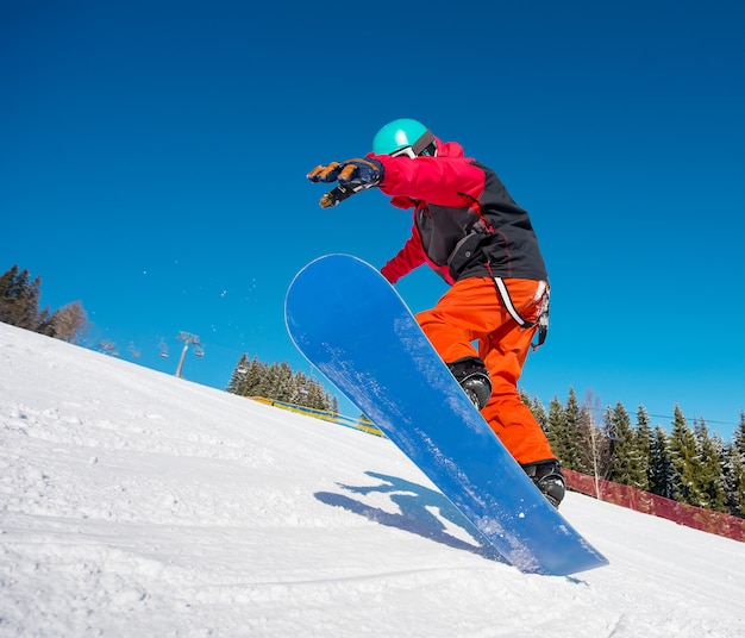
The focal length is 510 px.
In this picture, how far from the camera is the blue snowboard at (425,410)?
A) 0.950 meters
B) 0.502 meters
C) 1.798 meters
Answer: C)
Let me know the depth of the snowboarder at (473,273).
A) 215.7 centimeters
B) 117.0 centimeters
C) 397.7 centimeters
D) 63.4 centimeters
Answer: A)
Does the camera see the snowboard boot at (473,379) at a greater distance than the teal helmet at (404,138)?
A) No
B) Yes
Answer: A)
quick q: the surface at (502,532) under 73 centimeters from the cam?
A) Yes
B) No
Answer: B)
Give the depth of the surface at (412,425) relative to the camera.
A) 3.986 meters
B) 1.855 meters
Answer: B)
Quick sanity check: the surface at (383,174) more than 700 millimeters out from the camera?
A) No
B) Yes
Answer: B)
